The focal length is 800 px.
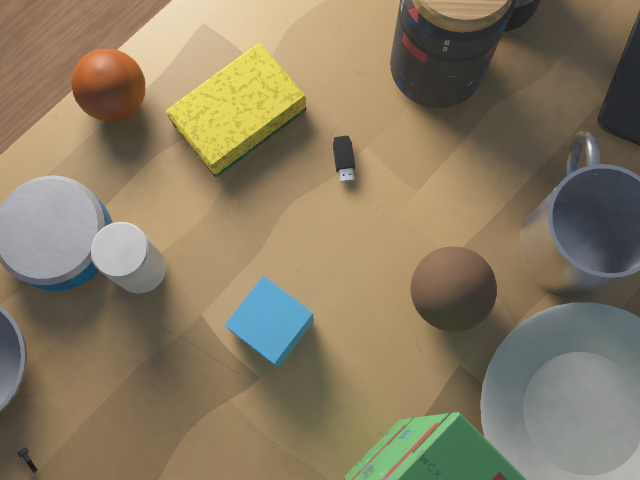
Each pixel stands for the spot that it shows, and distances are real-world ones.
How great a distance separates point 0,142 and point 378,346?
39.19 inches

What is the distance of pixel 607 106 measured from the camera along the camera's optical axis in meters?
0.642

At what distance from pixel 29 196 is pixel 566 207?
0.414 m

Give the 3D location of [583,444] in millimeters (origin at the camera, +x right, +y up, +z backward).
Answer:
(194, -150, -586)

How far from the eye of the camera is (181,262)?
2.049 ft

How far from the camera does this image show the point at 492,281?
0.568 metres

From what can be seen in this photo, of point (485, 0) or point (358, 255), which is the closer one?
point (485, 0)

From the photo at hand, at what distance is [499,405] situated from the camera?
1.911 feet

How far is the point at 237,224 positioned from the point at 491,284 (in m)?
0.203

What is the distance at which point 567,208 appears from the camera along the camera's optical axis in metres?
0.627

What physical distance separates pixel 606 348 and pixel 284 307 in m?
0.245

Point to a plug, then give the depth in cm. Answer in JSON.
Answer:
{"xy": [344, 158], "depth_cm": 63.2}

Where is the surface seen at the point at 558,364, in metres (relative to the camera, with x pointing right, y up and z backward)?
(0.179, -0.094, -0.599)

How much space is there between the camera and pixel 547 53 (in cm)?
66.2

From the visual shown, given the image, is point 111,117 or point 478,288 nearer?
point 478,288

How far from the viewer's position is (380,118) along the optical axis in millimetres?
650

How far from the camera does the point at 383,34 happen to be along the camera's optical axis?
0.668 m
